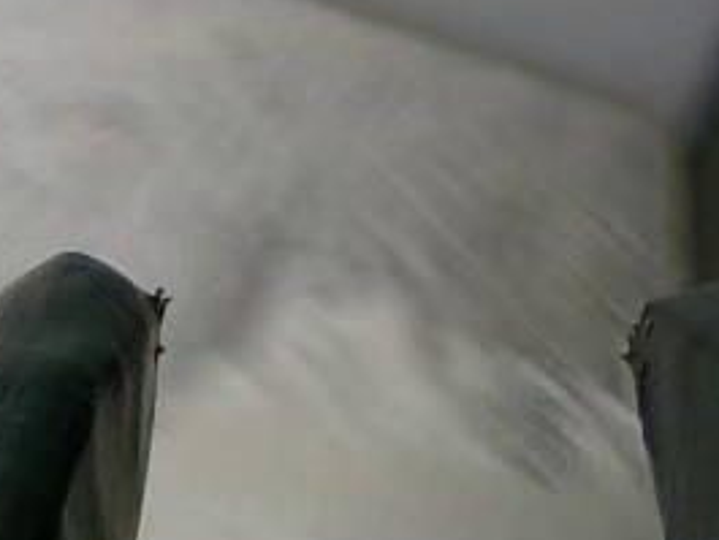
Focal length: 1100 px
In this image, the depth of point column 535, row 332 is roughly 35 in.
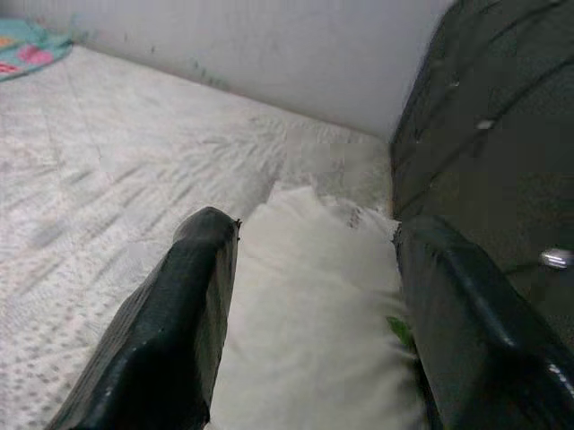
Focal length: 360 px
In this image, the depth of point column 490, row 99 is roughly 22 in.
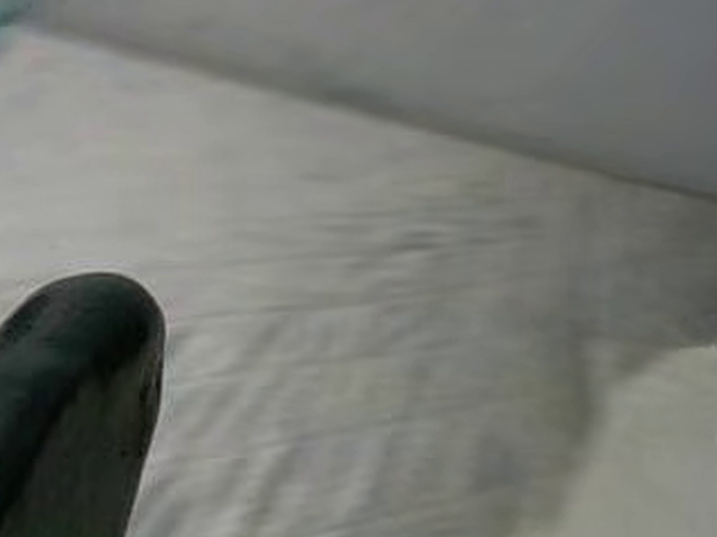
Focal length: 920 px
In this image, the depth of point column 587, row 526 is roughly 21 in.
